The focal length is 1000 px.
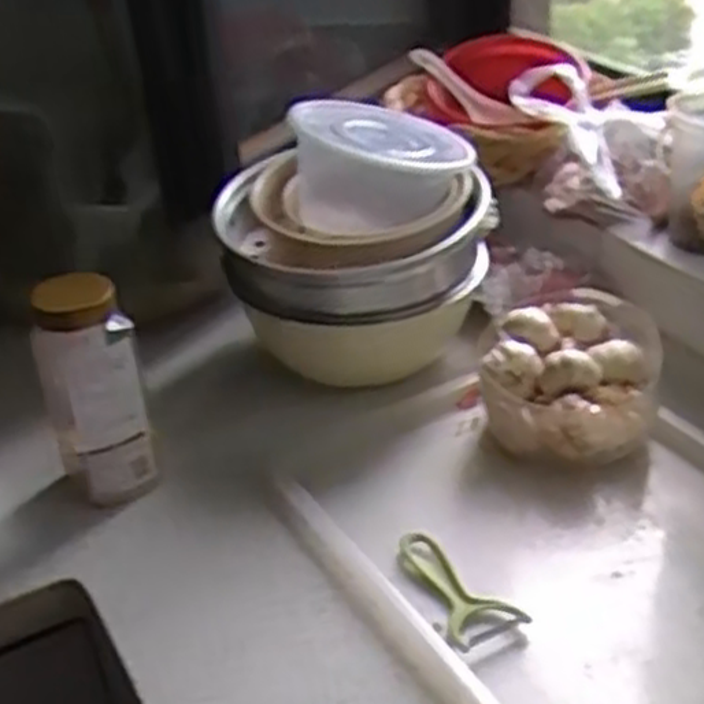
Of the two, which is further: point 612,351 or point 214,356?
point 214,356

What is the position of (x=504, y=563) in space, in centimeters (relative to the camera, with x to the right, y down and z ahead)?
(12.4, 17.2, 80.2)

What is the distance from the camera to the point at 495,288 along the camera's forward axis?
3.277 feet

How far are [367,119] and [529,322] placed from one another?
245mm

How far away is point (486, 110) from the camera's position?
1166mm

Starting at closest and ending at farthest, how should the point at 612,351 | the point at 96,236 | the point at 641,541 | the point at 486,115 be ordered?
1. the point at 641,541
2. the point at 612,351
3. the point at 96,236
4. the point at 486,115

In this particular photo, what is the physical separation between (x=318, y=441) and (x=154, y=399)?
0.215m

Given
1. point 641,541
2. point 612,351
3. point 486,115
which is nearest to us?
point 641,541

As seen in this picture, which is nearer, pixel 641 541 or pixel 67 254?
pixel 641 541

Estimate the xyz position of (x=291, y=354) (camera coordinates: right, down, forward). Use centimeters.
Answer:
(-5.8, 0.2, 95.0)

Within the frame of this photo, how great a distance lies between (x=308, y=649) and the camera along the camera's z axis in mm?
729

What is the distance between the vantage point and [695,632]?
2.364 ft

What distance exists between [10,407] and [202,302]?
0.768 feet

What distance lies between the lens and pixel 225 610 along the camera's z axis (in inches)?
30.82

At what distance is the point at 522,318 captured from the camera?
889 mm

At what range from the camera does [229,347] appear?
41.27 inches

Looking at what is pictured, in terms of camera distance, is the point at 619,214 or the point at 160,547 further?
the point at 619,214

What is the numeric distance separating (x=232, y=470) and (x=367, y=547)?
19.1cm

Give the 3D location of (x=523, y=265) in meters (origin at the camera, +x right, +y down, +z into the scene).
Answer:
(0.173, -0.087, 0.999)

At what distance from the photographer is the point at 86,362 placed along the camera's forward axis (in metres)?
0.788

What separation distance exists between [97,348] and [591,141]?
0.501 meters

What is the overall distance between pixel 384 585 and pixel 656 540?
8.75 inches

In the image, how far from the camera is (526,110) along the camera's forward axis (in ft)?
3.585
